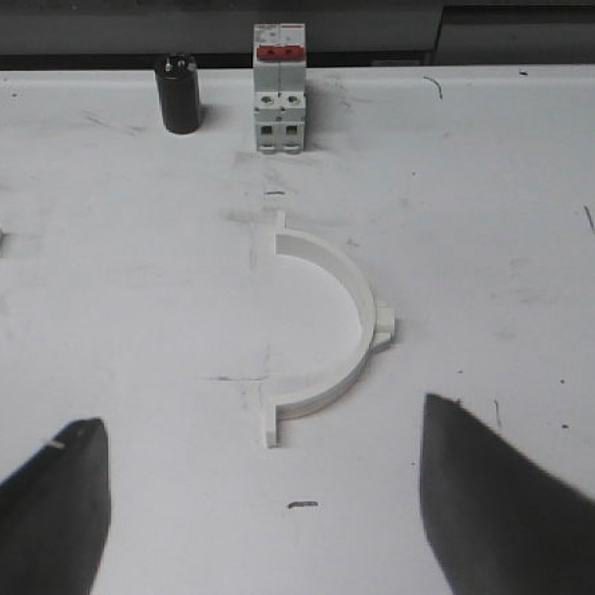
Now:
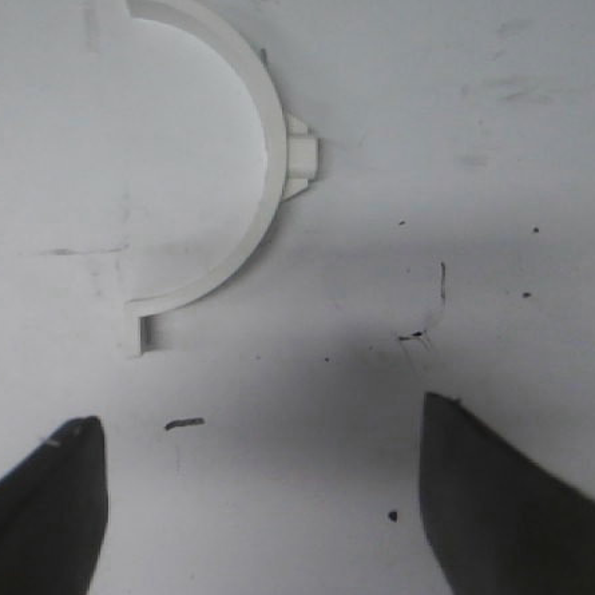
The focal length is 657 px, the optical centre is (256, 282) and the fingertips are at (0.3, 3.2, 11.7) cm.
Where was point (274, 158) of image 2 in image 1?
[366, 328]
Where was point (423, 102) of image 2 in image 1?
[466, 300]
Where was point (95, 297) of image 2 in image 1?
[242, 408]
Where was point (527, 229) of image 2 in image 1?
[555, 380]
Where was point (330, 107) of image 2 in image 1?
[404, 301]
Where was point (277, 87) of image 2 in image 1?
[369, 283]
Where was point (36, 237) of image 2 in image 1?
[207, 369]
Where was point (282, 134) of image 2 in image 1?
[372, 306]
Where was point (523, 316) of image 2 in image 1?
[566, 442]
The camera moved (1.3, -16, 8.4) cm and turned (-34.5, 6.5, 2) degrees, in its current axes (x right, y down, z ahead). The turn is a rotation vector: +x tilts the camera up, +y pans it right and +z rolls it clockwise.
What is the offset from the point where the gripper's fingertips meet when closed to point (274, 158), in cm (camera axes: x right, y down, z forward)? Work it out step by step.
Match in image 1: (366, 328)
Lens distortion: small
Corrected for the turn = (366, 328) rotated by (34.5, -6.5, -2) degrees = (293, -106)
Disparity in y = -106 − 158 = -264 px
Pixels from centre = -106 − 282 = -388 px
Depth = (focal length × move down − pixels from centre × move ahead) ÷ disparity = (657 × (-16) − (-388) × 8.4) ÷ (-264) = (-10512 − (-3259.2)) ÷ (-264) = -7252.8 ÷ (-264) = 27.5 cm
Right of the camera = (x − centre x) × depth ÷ focal length = (274 − 256) × 27.5 ÷ 657 = 0.8 cm
Down from the camera = (y − centre y) × depth ÷ focal length = (158 − 282) × 27.5 ÷ 657 = -5.2 cm
From the fingertips = (right, down, depth) − fingertips = (0.8, -5.2, 27.5) − (0.3, 3.2, 11.7) = (0.5, -8.4, 15.8) cm
If I closed now, would that point be between the fingertips? no
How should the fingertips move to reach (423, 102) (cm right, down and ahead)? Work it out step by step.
Match in image 1: (466, 300)
Lens distortion: small
Corrected for the turn = (466, 300) rotated by (34.5, -6.5, -2) degrees = (409, -145)
Disparity in y = -145 − 102 = -247 px
Pixels from centre = -145 − 282 = -427 px
Depth = (focal length × move down − pixels from centre × move ahead) ÷ disparity = (657 × (-16) − (-427) × 8.4) ÷ (-247) = (-10512 − (-3586.8)) ÷ (-247) = -6925.2 ÷ (-247) = 28.0 cm
Right of the camera = (x − centre x) × depth ÷ focal length = (423 − 256) × 28.0 ÷ 657 = 7.1 cm
Down from the camera = (y − centre y) × depth ÷ focal length = (102 − 282) × 28.0 ÷ 657 = -7.7 cm
From the fingertips = (right, down, depth) − fingertips = (7.1, -7.7, 28.0) − (0.3, 3.2, 11.7) = (6.8, -10.9, 16.3) cm
If I closed now, would that point be between the fingertips? no
